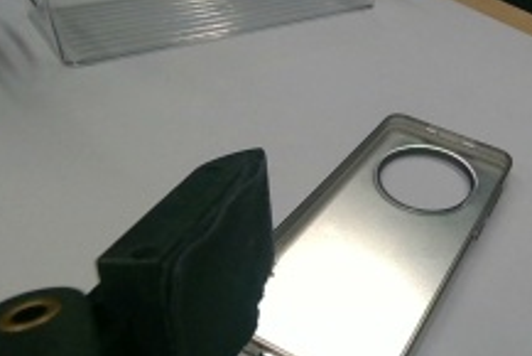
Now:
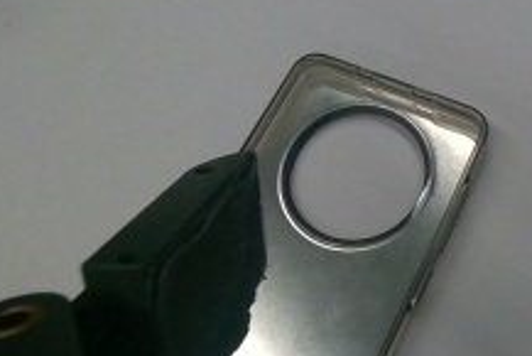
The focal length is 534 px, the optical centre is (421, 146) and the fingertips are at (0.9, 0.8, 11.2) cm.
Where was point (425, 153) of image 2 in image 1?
[469, 175]
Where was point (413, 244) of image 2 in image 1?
[464, 217]
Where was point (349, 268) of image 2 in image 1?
[423, 223]
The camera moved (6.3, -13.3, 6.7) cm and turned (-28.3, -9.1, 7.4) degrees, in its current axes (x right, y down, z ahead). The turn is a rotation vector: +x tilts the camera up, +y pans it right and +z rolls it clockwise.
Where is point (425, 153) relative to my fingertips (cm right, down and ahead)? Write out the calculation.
In image 1: (469, 175)
Lens distortion: small
Corrected for the turn = (469, 175) rotated by (28.3, 9.1, -7.4) degrees = (553, -122)
Disparity in y = -122 - 153 = -275 px
Pixels from centre = -122 - 146 = -268 px
Depth = (focal length * move down - pixels from centre * move ahead) / disparity = (534 * (-13.3) - (-268) * 6.7) / (-275) = (-7102.2 - (-1795.6)) / (-275) = -5306.6 / (-275) = 19.3 cm
Right of the camera = (x - centre x) * depth / focal length = (425 - 421) * 19.3 / 534 = 0.1 cm
Down from the camera = (y - centre y) * depth / focal length = (153 - 146) * 19.3 / 534 = 0.3 cm
Offset = (right, down, depth) - fingertips = (0.1, 0.3, 19.3) - (0.9, 0.8, 11.2) = (-0.8, -0.5, 8.1) cm
Between the fingers? no
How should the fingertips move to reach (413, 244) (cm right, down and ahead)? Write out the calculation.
In image 1: (464, 217)
Lens distortion: small
Corrected for the turn = (464, 217) rotated by (28.3, 9.1, -7.4) degrees = (550, -71)
Disparity in y = -71 - 244 = -315 px
Pixels from centre = -71 - 146 = -217 px
Depth = (focal length * move down - pixels from centre * move ahead) / disparity = (534 * (-13.3) - (-217) * 6.7) / (-315) = (-7102.2 - (-1453.9)) / (-315) = -5648.3 / (-315) = 17.9 cm
Right of the camera = (x - centre x) * depth / focal length = (413 - 421) * 17.9 / 534 = -0.3 cm
Down from the camera = (y - centre y) * depth / focal length = (244 - 146) * 17.9 / 534 = 3.3 cm
Offset = (right, down, depth) - fingertips = (-0.3, 3.3, 17.9) - (0.9, 0.8, 11.2) = (-1.2, 2.5, 6.7) cm
Between the fingers? no
